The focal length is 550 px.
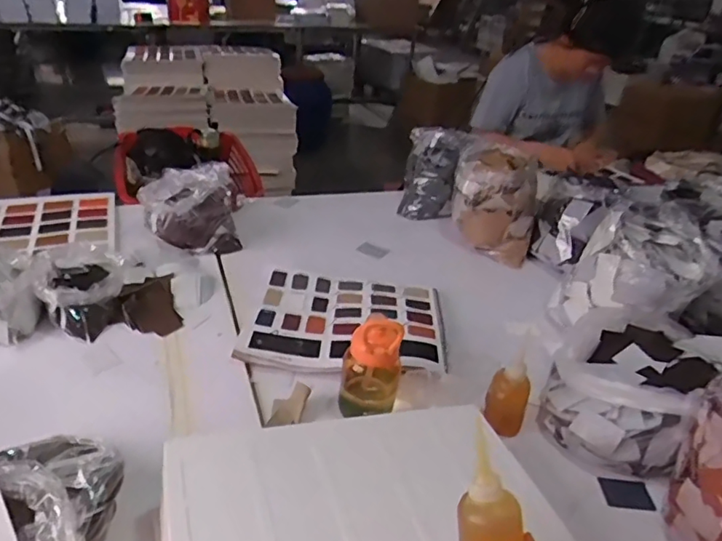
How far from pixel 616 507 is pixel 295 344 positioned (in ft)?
1.79

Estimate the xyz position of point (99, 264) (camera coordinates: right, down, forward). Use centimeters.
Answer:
(-54.4, -1.3, 111.1)

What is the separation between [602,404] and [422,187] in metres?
0.83

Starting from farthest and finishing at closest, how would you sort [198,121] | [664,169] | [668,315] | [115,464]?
[198,121] → [664,169] → [668,315] → [115,464]

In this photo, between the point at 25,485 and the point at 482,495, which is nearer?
the point at 482,495

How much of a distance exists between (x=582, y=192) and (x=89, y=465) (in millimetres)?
1114

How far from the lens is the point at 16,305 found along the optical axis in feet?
3.07

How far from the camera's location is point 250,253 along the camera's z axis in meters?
1.23

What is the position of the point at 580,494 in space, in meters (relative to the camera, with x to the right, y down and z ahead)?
(0.305, 0.312, 0.780)

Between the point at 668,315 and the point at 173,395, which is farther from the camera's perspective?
the point at 668,315

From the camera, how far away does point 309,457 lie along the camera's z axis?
641mm

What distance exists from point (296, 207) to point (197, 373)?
69.8 cm

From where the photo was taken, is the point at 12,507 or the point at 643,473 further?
the point at 643,473

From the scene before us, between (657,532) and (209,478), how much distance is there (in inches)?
23.75

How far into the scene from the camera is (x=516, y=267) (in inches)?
53.39

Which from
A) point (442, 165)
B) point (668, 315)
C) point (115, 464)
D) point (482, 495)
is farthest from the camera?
point (442, 165)

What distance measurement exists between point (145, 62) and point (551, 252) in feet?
6.99

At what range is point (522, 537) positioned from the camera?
0.49m

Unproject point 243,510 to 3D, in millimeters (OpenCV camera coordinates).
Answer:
(-121, 248, 559)

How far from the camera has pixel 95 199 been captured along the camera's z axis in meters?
1.38

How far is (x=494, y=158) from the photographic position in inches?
53.35

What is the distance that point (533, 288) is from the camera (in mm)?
1345

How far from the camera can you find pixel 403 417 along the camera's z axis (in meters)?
0.75
